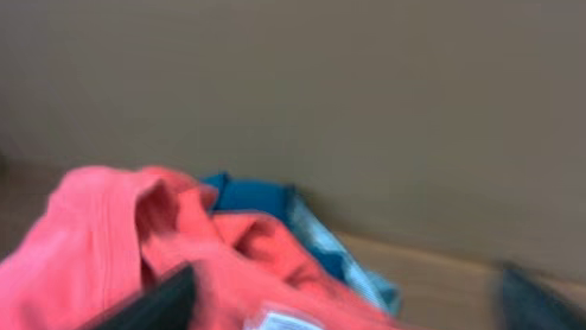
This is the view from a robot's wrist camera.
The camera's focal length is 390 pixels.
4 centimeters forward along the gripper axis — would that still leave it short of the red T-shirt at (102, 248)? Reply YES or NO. YES
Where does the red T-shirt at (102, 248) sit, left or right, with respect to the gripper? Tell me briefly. Looks like left.
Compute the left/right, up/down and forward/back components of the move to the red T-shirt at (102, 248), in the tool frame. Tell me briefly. It's 11.8 centimeters left, 5.4 centimeters down and 7.0 centimeters forward.
